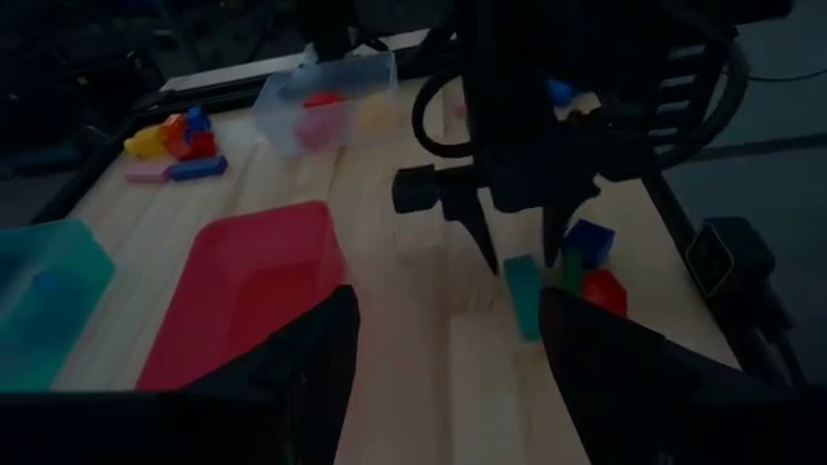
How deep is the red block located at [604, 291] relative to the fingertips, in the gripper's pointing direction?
I'd say 0.175 m.
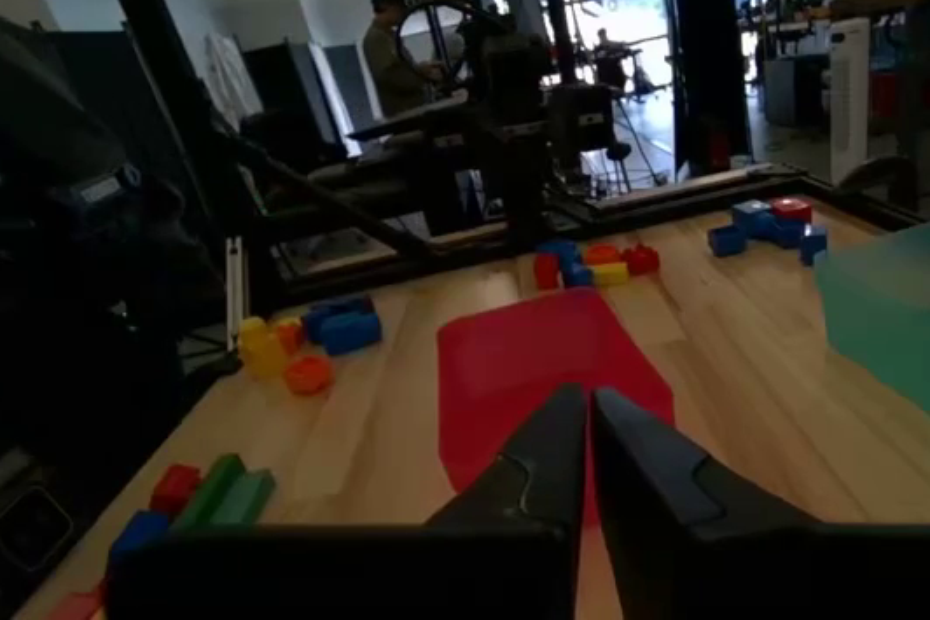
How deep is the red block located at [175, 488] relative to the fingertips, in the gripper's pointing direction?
I'd say 0.218 m.
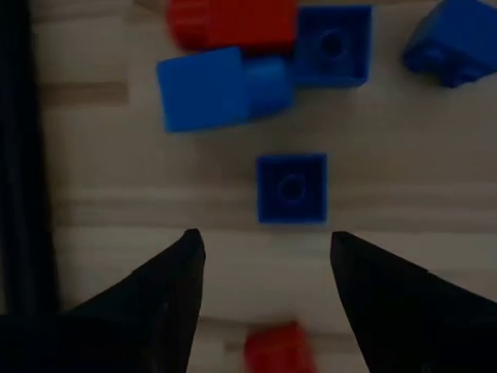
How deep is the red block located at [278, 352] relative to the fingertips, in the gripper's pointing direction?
I'd say 0.037 m.
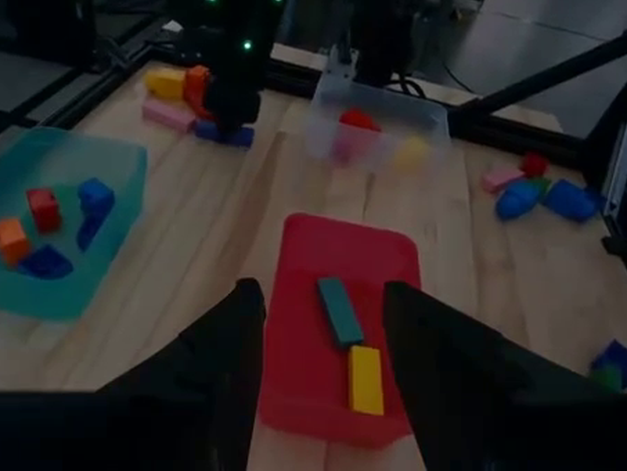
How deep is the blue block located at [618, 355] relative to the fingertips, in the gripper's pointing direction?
I'd say 0.257 m.
